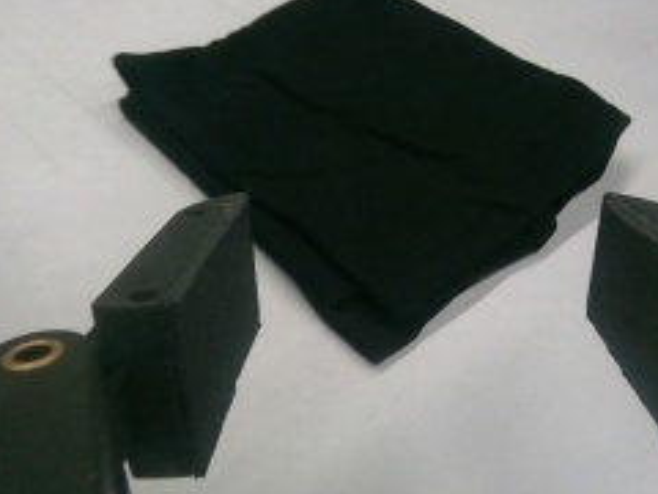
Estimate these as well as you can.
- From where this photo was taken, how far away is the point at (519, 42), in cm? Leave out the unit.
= 35.4
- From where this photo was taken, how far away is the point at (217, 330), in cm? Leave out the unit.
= 9.0
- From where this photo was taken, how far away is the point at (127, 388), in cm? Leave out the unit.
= 7.7
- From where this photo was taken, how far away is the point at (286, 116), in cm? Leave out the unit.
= 26.0
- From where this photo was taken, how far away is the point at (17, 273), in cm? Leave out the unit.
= 21.5
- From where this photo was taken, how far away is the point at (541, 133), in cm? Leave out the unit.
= 24.4
